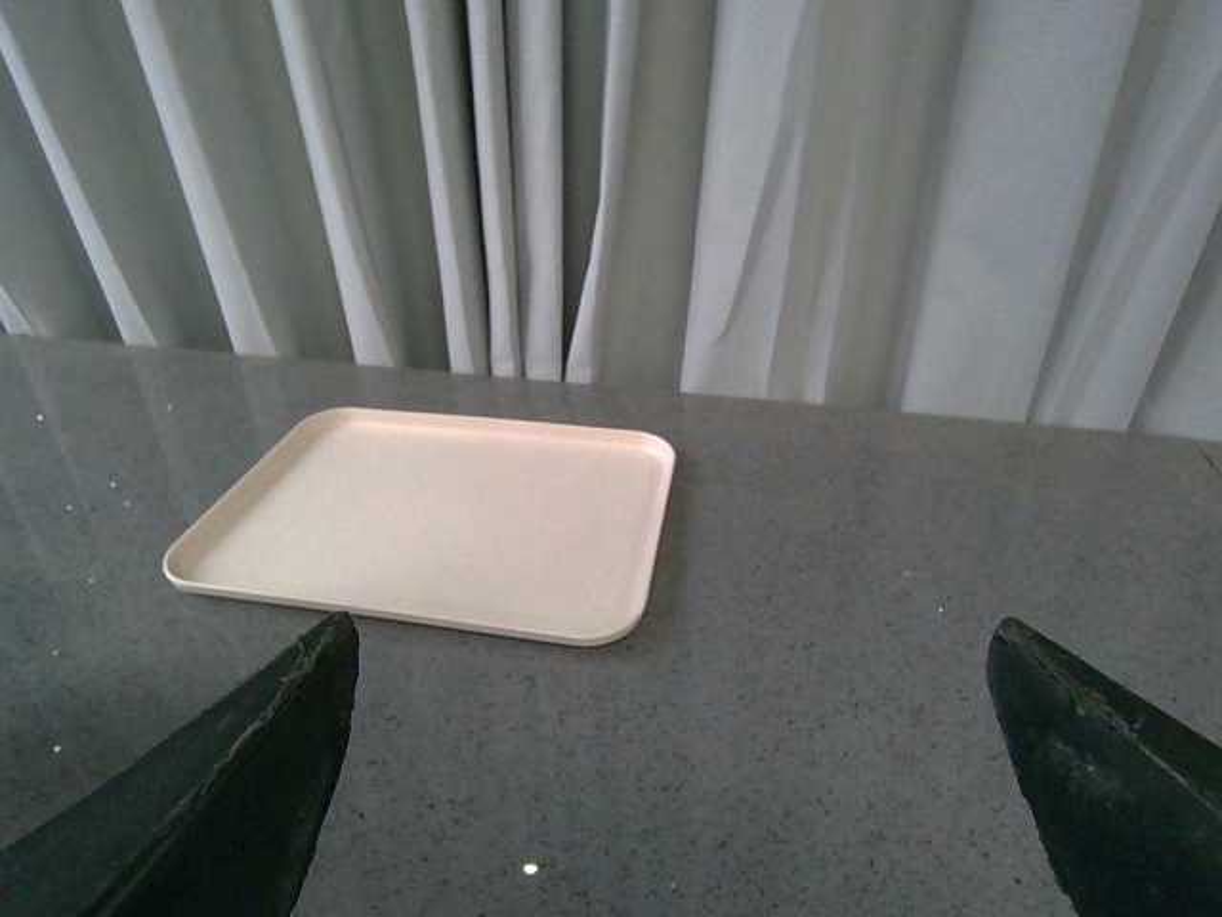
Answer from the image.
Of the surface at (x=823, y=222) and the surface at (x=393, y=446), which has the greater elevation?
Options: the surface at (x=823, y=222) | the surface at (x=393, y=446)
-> the surface at (x=823, y=222)
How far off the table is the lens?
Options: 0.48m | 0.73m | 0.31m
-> 0.31m
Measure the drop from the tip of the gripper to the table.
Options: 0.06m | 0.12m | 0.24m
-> 0.24m
